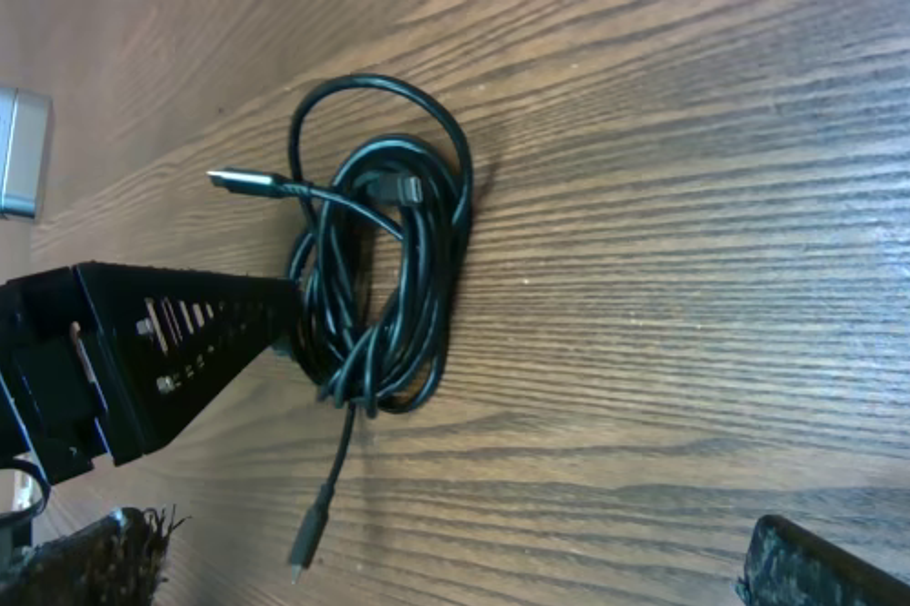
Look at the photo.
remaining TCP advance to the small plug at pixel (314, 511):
0.141 m
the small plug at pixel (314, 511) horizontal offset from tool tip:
left 0.069 m
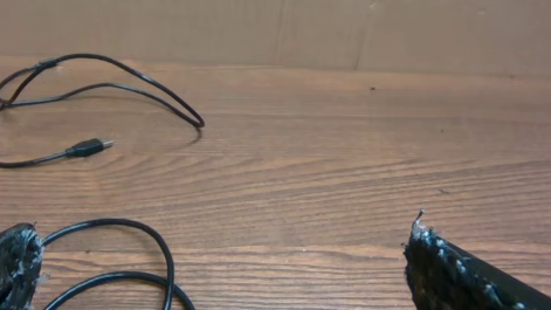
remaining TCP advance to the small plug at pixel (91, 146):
0.264 m
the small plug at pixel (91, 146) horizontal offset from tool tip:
left 0.141 m
